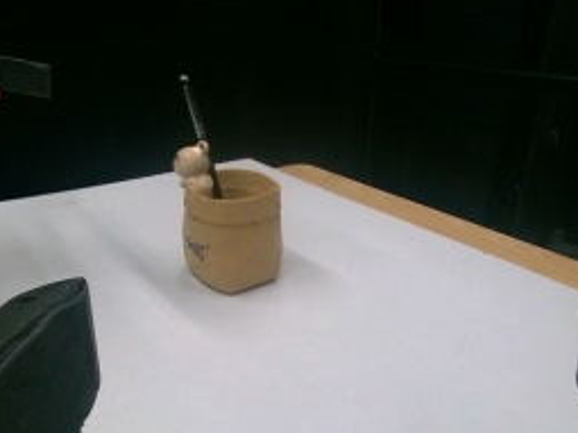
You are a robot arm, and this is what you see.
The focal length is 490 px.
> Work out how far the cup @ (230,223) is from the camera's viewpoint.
35.2 centimetres
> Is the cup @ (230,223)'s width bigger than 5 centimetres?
yes
